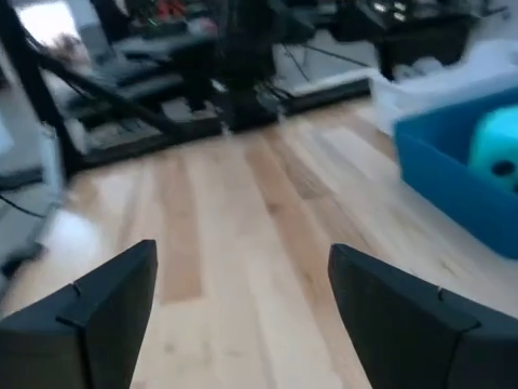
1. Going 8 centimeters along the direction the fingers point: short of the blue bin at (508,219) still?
yes
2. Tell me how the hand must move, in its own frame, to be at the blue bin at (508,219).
right 0.216 meters, then down 0.054 meters, then forward 0.147 meters
